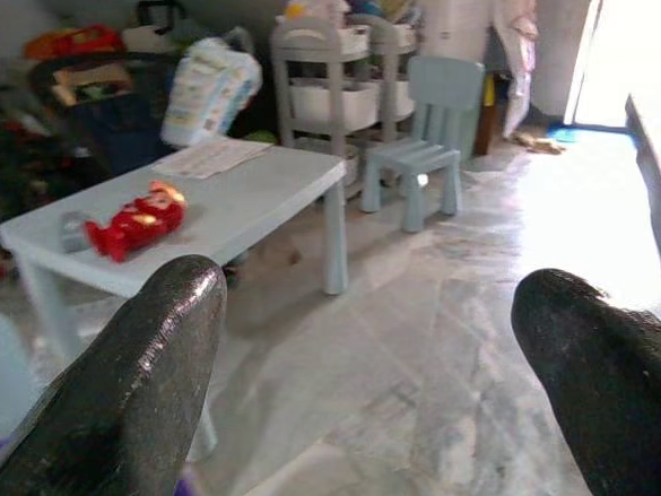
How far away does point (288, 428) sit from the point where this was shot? 103.6 cm.
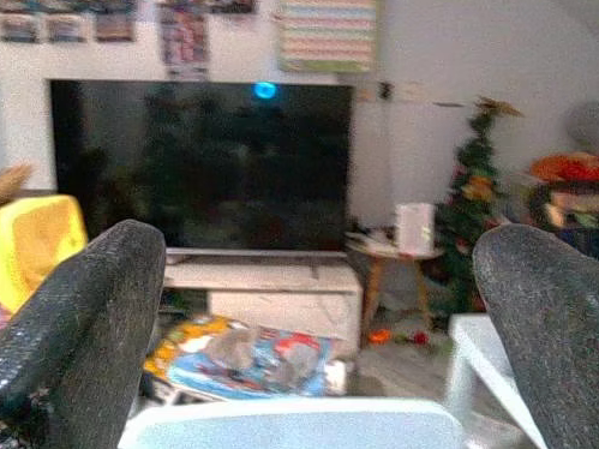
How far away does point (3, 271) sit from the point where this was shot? 123.7 cm.
